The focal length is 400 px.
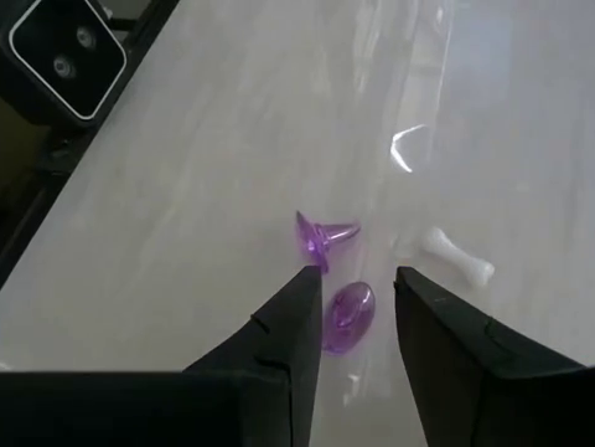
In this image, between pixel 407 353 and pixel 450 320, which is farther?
pixel 407 353

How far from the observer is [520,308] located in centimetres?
12.3

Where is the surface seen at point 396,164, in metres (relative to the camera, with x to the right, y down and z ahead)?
(0.039, -0.023, 0.156)

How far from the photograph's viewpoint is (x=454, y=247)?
13.6cm

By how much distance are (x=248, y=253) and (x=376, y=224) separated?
0.156 ft

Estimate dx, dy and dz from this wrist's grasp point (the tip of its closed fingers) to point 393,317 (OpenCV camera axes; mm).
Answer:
(12, 12, 20)

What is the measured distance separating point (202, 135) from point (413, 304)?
0.126 meters

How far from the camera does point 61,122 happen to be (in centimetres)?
17.3

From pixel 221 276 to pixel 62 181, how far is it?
8.7 centimetres

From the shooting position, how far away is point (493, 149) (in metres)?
0.152

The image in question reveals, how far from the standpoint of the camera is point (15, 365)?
0.143 meters

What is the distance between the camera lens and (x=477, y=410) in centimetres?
6.1

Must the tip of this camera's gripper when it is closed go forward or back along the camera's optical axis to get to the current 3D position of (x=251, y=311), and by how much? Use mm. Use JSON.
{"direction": "forward", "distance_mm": 30}

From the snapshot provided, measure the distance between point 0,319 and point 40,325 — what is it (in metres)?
0.017

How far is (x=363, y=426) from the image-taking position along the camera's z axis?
0.115 metres

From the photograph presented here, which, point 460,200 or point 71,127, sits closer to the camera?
point 460,200

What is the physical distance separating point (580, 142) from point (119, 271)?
182 millimetres

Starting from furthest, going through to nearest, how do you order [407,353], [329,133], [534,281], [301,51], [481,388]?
[301,51] → [329,133] → [534,281] → [407,353] → [481,388]

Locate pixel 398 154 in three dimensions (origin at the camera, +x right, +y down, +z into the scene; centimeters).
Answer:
(4.0, -2.7, 15.8)

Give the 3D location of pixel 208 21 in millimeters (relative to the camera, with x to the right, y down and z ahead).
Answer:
(-47, -108, 219)

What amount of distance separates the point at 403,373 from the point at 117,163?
0.470 feet

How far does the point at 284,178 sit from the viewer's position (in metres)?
0.162

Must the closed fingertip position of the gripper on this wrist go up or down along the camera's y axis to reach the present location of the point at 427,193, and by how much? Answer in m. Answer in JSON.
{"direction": "up", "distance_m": 0.029}

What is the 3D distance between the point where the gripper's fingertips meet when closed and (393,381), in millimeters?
33

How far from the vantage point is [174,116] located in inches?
7.39

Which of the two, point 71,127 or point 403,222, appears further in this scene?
point 71,127

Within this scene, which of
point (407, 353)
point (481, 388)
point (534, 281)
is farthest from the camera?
point (534, 281)
